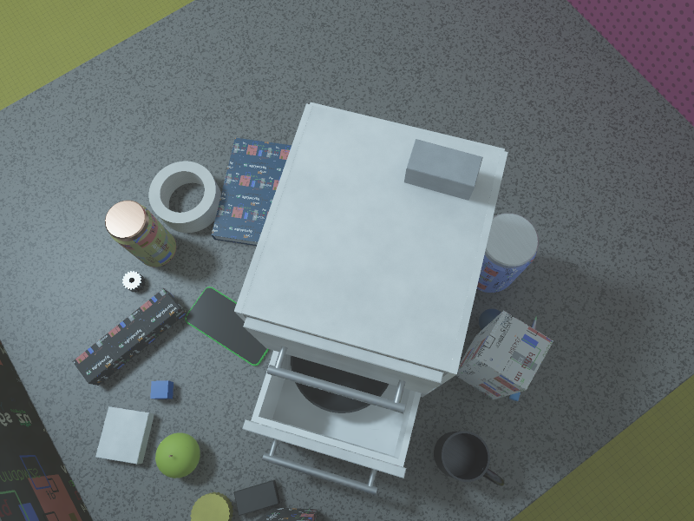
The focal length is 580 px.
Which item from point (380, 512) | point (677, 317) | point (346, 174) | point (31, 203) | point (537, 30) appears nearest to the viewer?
point (346, 174)

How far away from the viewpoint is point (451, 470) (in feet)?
2.88

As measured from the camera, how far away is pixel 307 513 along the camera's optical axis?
81.7cm

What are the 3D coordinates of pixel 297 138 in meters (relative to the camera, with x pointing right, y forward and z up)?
(-0.056, 0.664, 0.140)

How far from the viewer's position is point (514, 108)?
1.06 m

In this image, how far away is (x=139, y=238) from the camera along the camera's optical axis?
2.847ft

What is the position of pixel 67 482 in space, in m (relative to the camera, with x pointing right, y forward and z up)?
(-0.507, 1.048, -0.402)

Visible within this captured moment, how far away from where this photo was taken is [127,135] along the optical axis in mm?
1064

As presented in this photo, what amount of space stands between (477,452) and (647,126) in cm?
65.7

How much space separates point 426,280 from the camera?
0.61m

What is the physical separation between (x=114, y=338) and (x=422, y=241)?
1.824 ft

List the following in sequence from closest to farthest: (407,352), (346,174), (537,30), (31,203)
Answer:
(407,352) < (346,174) < (31,203) < (537,30)

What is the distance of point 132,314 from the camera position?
926 mm

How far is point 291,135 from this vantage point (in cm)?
105.6

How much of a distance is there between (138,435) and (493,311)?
58.2cm

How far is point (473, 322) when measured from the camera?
3.107ft

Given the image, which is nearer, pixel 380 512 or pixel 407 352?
pixel 407 352

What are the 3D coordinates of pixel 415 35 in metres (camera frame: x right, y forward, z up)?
(0.131, 1.112, 0.433)

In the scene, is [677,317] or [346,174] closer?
[346,174]

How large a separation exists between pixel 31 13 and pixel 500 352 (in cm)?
195.7

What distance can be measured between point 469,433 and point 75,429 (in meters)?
0.61

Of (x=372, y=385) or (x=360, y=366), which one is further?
(x=372, y=385)

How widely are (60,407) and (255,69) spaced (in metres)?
0.69
